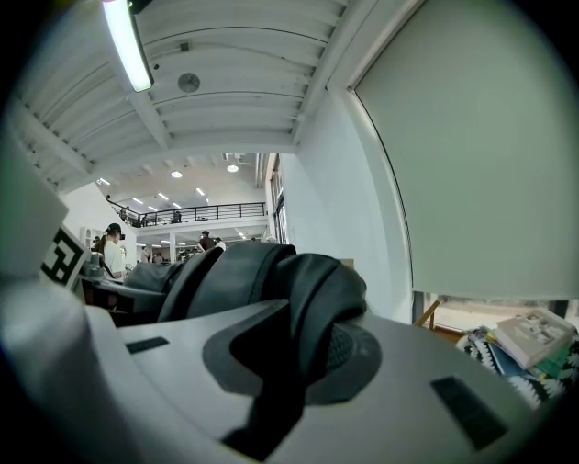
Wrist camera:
The camera is separated from the spot at (x=295, y=226) by 2.2 m.
As the crow flies, the spot at (x=347, y=162) to the spot at (x=411, y=191) is 0.5 m.
From the lens, the spot at (x=197, y=118) is about 1.2 m away.
The z-distance from the camera to the spot at (x=183, y=141) is 1.3 m.
